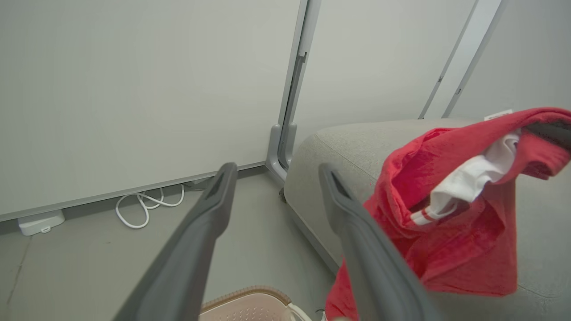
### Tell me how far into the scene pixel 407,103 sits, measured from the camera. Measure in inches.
48.7 in

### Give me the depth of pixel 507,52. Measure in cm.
98.9 cm

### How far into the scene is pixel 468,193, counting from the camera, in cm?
14.3 cm

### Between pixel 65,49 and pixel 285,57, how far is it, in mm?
530 mm

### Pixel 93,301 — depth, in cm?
43.4 cm

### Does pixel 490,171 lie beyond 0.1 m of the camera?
Yes

